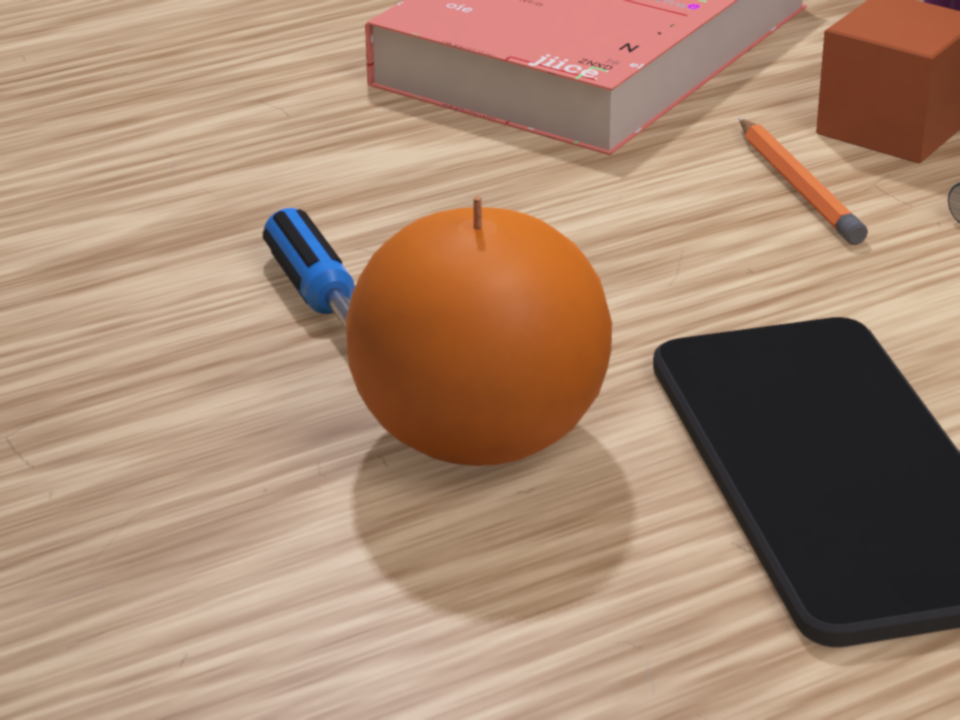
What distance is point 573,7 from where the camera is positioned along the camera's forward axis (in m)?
0.911

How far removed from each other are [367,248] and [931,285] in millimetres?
203

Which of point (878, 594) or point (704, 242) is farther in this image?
point (704, 242)

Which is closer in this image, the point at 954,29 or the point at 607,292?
the point at 607,292

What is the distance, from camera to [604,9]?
909mm

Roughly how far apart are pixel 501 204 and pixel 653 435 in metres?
0.162

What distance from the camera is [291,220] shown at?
2.562 feet

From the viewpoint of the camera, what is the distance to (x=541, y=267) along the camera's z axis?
64.8 cm

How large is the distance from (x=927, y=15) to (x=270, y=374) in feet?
1.022

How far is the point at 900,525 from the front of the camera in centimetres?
64.3

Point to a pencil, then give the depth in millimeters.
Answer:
(805, 183), 824 millimeters

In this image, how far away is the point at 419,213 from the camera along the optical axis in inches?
32.39

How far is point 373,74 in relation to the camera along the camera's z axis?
3.000 ft

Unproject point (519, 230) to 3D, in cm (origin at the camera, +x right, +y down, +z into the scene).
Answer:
(1.2, -3.9, 65.8)

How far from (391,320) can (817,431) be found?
14.1cm

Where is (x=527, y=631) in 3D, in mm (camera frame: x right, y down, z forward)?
(13, 76, 616)

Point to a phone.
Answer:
(827, 473)

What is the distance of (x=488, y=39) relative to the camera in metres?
0.885

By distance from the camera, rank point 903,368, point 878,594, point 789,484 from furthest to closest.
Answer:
point 903,368, point 789,484, point 878,594
